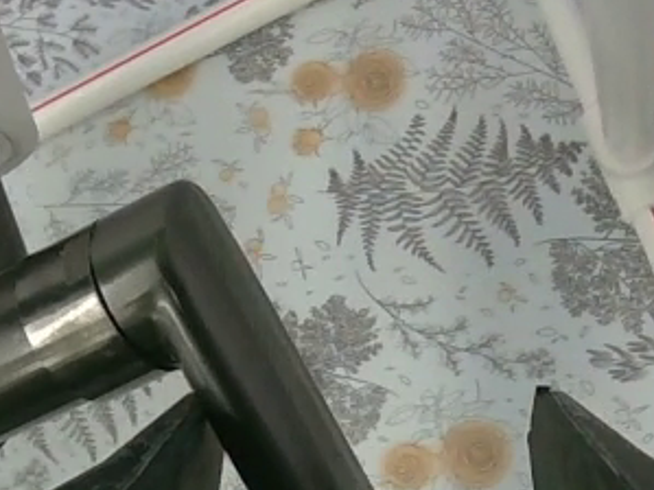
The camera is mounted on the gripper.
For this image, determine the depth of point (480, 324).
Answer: 49.2 cm.
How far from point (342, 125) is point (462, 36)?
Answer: 9.2 cm.
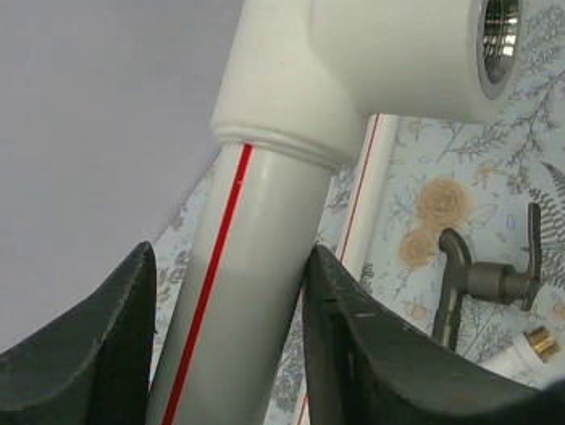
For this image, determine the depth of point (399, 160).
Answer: 55.6 cm.
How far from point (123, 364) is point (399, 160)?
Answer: 48.0 cm.
